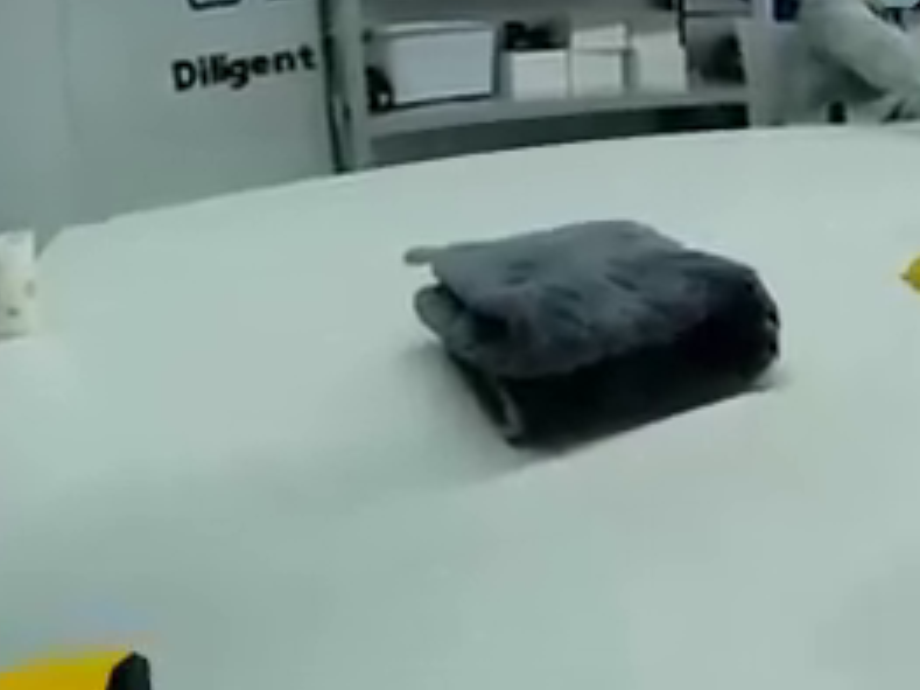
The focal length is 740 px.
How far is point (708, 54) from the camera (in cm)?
305.0
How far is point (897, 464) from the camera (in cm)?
34.5
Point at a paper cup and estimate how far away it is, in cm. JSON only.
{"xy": [5, 264], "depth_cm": 51.0}
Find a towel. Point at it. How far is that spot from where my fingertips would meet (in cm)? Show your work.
Where the fingertips would meet: pixel (551, 623), depth: about 12.4 cm
Towel: pixel (596, 327), depth: about 37.2 cm
Ahead = object depth - fingertip depth = 37.2 - 12.4 = 24.8 cm
Right of the fingertips: about 1.8 cm
Down from the fingertips: about -5.5 cm
Distance = sqrt(ahead^2 + right^2 + down^2) = sqrt(24.8^2 + 1.8^2 + (-5.5)^2) = 25.5 cm
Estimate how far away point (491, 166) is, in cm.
107.8
